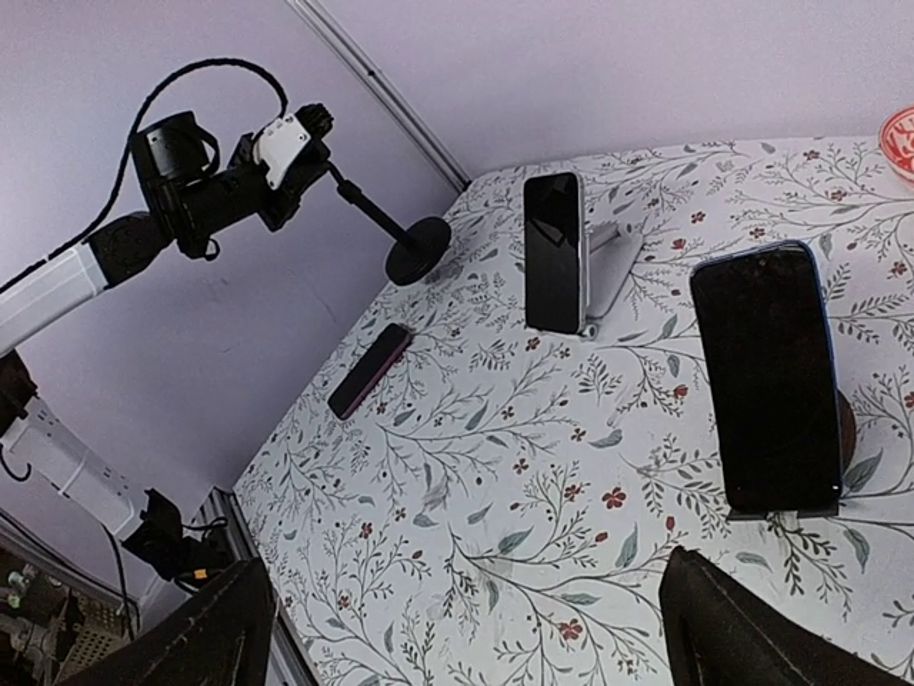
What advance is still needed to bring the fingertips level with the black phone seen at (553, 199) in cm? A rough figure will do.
37 cm
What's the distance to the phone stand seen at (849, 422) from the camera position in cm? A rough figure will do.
23 cm
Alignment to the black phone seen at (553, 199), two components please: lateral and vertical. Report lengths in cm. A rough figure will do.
Right 8 cm / up 2 cm
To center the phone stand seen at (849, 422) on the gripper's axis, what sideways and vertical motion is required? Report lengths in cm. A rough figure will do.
Right 24 cm / down 5 cm
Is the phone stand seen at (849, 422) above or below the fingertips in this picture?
Above
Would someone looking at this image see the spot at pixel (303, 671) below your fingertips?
Yes
